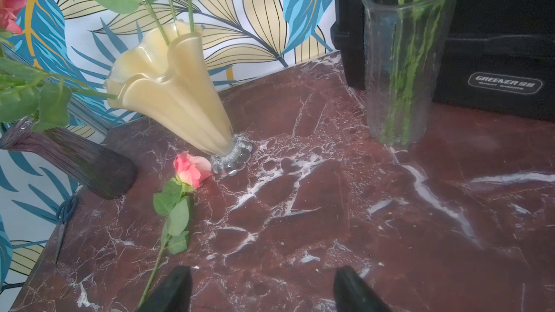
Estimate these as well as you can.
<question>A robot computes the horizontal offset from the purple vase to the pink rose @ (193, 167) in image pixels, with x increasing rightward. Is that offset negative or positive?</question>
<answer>positive</answer>
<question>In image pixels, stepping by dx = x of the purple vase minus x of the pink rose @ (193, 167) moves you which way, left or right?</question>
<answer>left</answer>
